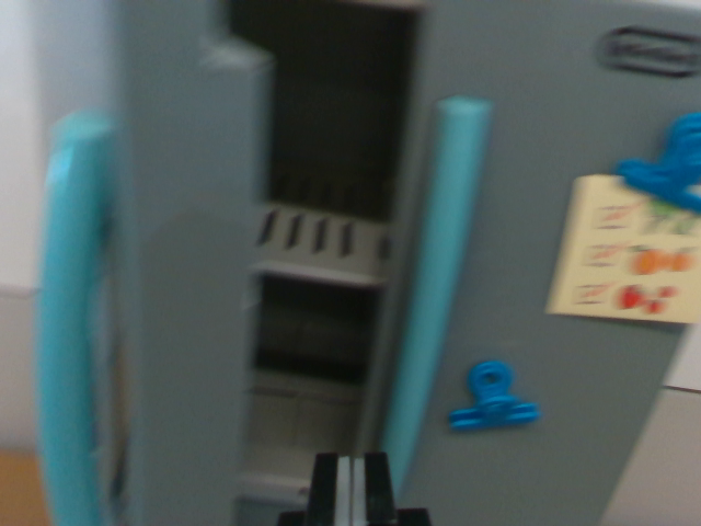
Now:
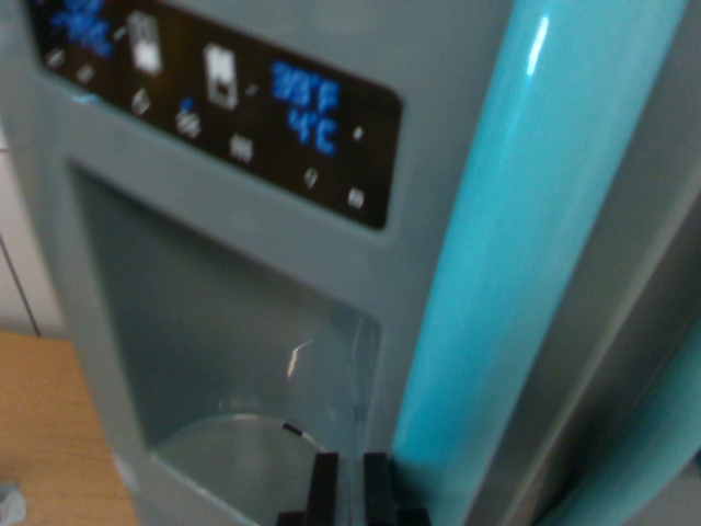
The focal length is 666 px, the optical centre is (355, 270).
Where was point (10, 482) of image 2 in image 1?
out of view
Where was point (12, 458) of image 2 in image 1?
out of view
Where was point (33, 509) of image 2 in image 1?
out of view
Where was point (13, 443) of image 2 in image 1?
out of view
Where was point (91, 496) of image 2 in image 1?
out of view
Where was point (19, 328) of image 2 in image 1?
out of view
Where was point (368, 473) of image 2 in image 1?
on the gripper
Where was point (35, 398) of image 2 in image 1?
out of view
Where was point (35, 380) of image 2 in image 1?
out of view
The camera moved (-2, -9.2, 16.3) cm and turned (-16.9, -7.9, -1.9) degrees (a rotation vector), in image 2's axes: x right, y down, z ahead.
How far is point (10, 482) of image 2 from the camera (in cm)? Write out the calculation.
Match in image 1: out of view, so can't triangulate
Depth by eye ≈ 49.5 cm
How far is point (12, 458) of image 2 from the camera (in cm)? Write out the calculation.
Match in image 1: out of view, so can't triangulate
Depth by eye ≈ 51.1 cm
